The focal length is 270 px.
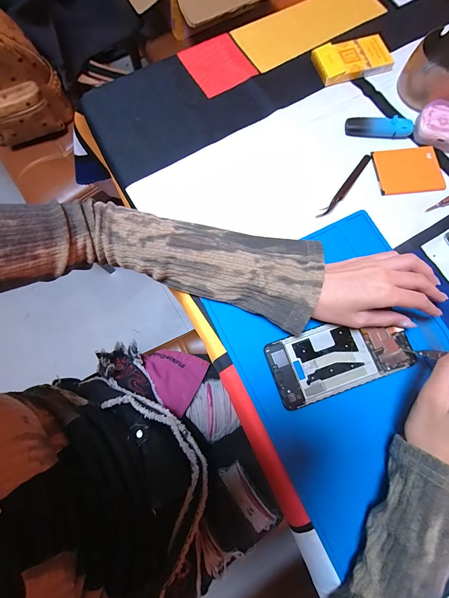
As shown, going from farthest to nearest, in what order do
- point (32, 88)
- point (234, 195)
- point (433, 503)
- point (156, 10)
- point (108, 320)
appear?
1. point (108, 320)
2. point (156, 10)
3. point (32, 88)
4. point (234, 195)
5. point (433, 503)

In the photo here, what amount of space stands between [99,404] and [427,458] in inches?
14.58

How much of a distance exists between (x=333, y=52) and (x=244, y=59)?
125 millimetres

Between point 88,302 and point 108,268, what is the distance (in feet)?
0.51

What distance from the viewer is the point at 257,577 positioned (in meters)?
0.86

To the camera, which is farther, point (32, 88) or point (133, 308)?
point (133, 308)

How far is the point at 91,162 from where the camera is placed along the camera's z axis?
0.49 metres

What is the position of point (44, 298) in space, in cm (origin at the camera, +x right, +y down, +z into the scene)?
(-72.4, -0.2, 109.8)

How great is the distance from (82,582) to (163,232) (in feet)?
1.15

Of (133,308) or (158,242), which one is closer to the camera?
(158,242)

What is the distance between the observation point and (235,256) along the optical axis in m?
0.28

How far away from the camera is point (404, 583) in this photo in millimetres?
207

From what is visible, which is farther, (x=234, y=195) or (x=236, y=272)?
(x=234, y=195)

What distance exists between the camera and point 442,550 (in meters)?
0.21

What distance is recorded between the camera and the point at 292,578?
33.55 inches

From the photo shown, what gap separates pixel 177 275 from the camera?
295mm

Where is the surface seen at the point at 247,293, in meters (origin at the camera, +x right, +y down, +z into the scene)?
(0.024, -0.005, 0.290)

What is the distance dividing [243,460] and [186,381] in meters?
0.15

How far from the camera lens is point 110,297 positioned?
1125 mm

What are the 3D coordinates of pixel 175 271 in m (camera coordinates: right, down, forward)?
(-0.052, -0.029, 0.288)

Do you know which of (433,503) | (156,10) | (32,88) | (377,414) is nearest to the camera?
(433,503)

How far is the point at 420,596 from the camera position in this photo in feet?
0.67

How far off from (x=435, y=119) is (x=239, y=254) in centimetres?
31.0
